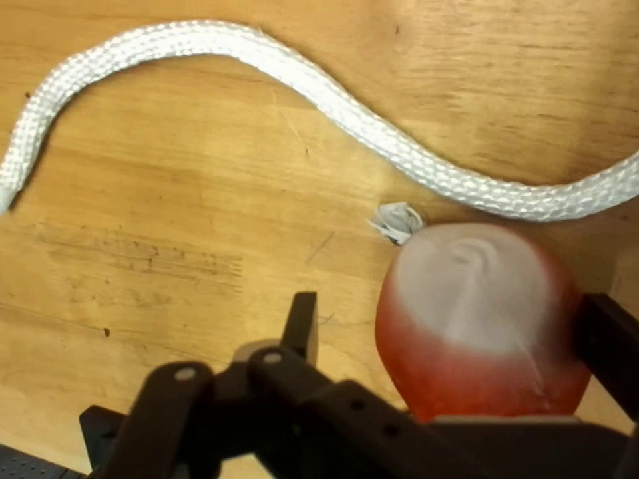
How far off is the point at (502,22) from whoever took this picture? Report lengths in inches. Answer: about 6.6 in
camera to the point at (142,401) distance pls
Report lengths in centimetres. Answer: about 10.1 cm
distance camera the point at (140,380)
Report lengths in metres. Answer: about 0.328 m
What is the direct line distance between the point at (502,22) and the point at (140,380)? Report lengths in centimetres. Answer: about 29.4 cm
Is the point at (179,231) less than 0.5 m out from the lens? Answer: yes
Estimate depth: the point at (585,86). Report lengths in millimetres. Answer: about 165 mm
